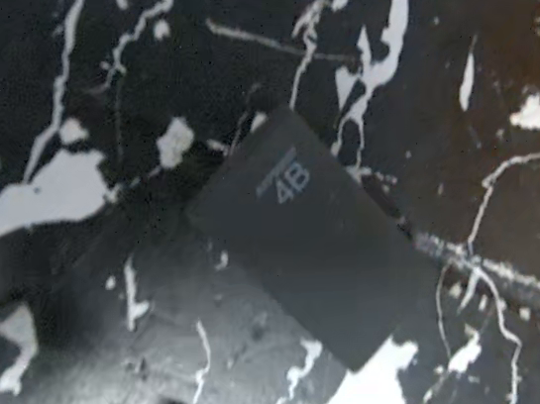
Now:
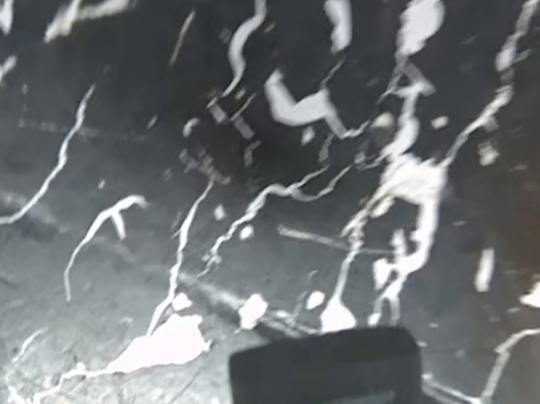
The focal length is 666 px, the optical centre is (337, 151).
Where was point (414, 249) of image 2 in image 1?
[383, 54]
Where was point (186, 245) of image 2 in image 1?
[74, 47]
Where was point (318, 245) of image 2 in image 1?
[261, 48]
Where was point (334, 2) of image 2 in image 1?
out of view
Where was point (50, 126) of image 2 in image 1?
out of view
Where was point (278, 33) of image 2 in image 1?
out of view
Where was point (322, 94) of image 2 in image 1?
out of view
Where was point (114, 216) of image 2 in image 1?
out of view
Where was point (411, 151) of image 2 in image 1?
out of view
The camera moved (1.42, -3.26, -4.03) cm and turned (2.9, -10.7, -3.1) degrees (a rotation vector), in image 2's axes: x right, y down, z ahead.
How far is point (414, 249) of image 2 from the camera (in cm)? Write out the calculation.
In image 1: (383, 54)
Lens distortion: small, but non-square pixels can throw off triangulation
Estimated depth ≈ 16.5 cm
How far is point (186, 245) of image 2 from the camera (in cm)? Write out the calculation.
In image 1: (74, 47)
Lens distortion: small, but non-square pixels can throw off triangulation
Estimated depth ≈ 15.6 cm
